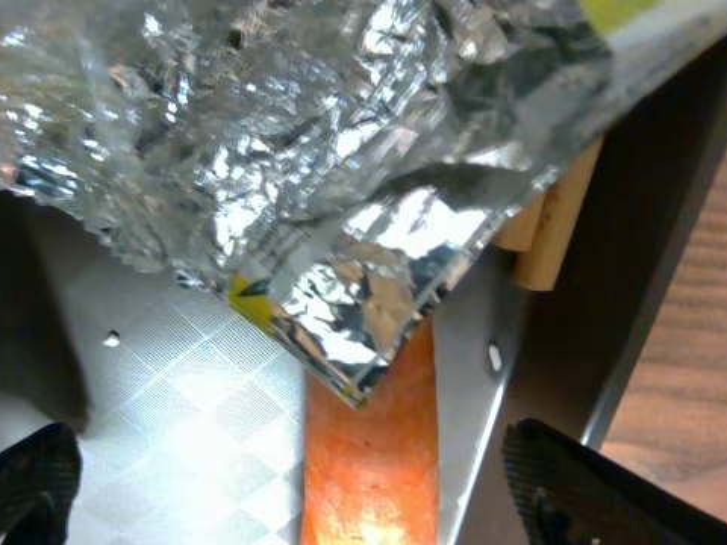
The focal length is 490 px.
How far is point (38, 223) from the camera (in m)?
0.085
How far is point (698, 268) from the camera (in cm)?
10.6
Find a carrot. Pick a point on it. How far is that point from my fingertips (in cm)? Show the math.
Where the fingertips would meet: at (288, 448), depth ≈ 9.5 cm
Carrot: at (371, 444), depth ≈ 8.1 cm
Forward = object depth - fingertip depth = 8.1 - 9.5 = -1.4 cm
Right of the fingertips ≈ 1.4 cm
Down from the fingertips ≈ -0.5 cm
Straight-line distance = sqrt(forward^2 + right^2 + down^2) = sqrt((-1.4)^2 + 1.4^2 + (-0.5)^2) = 2.0 cm
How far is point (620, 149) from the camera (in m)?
0.086
